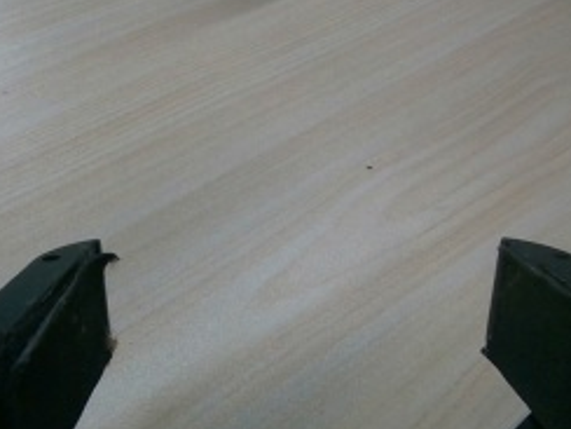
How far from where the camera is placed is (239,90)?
0.616ft

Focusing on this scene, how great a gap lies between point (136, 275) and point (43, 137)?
0.062m

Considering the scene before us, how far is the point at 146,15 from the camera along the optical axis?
0.207 metres

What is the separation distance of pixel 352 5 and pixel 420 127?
7.4 centimetres

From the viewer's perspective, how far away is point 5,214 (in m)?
0.145

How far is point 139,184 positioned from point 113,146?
18mm

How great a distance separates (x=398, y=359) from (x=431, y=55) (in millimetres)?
133

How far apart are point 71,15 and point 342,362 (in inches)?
6.72

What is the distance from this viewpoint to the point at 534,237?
0.538 ft

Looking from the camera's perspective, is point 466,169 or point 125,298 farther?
point 466,169

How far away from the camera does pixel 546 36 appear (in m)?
0.228

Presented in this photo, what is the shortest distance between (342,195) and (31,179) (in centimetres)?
9.8

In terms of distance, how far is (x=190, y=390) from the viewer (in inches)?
4.86

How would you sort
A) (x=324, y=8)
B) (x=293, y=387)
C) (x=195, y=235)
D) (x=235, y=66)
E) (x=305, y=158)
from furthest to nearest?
(x=324, y=8)
(x=235, y=66)
(x=305, y=158)
(x=195, y=235)
(x=293, y=387)

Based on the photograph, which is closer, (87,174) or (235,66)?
(87,174)

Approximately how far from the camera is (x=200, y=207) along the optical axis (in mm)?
155

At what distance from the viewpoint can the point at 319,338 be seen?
136 millimetres

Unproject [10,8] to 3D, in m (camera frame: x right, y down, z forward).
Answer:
(-0.111, -0.083, 0.200)

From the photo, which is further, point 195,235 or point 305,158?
point 305,158

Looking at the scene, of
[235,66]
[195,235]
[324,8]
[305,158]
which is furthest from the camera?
[324,8]

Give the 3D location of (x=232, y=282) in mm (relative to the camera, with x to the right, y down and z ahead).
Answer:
(-15, 19, 142)

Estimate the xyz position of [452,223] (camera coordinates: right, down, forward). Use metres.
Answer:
(0.053, 0.003, 0.163)

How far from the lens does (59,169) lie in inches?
6.18
